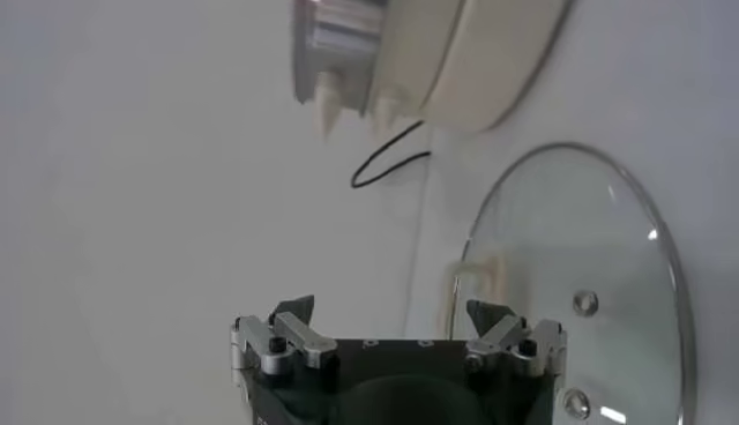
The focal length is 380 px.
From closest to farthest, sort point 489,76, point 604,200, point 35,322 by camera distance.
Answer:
point 604,200 → point 489,76 → point 35,322

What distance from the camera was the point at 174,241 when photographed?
23.94 inches

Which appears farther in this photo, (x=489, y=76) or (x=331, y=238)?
(x=331, y=238)

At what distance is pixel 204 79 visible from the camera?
0.646m

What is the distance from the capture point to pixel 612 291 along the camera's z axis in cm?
24.6

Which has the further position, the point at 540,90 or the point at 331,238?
the point at 331,238

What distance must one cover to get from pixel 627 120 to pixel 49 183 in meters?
0.758

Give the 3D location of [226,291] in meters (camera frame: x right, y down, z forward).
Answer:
(-0.234, 0.125, 0.612)

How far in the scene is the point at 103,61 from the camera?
62.3 centimetres

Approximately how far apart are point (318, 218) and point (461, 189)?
0.833ft

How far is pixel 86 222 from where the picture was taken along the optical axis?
591 mm

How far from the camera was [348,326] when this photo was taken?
0.636 m

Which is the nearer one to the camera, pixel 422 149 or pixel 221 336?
pixel 221 336

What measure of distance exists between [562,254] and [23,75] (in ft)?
2.653

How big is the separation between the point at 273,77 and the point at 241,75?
53mm

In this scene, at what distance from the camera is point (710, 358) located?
18.4cm

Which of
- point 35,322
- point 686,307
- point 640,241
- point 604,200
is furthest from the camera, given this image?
point 35,322

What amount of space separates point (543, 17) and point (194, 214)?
0.553m

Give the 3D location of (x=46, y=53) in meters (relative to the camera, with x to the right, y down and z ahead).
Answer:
(-0.527, -0.260, 0.610)

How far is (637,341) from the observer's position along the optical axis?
0.222 metres

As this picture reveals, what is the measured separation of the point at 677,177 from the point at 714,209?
2.9 cm

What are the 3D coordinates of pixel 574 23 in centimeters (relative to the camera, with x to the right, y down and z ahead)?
(17.2, -16.2, 32.0)

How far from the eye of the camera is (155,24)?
642 millimetres
